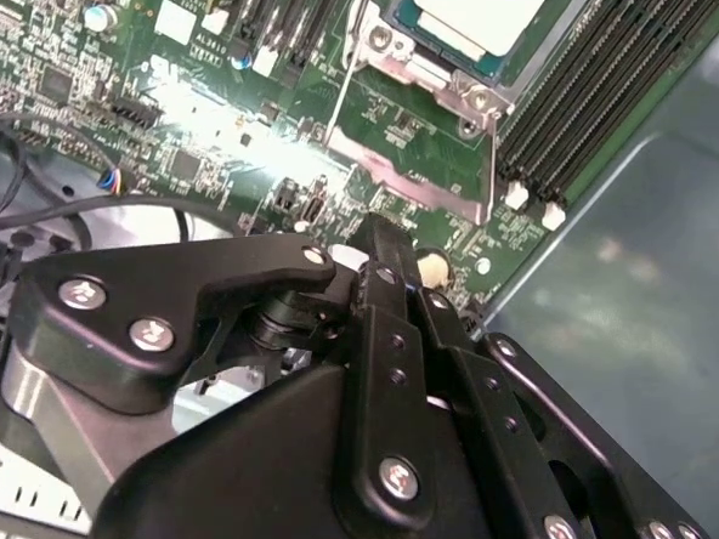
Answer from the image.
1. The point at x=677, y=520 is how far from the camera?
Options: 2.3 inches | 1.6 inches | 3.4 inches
3.4 inches
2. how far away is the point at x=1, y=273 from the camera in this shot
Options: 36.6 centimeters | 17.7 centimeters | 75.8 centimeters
17.7 centimeters
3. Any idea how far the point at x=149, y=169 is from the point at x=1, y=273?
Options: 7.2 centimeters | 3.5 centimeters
7.2 centimeters
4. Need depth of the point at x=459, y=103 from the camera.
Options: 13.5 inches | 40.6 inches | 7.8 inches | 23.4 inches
7.8 inches
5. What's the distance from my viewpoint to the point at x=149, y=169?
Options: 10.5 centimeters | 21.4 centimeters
21.4 centimeters
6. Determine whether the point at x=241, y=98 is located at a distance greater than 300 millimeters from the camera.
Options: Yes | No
No
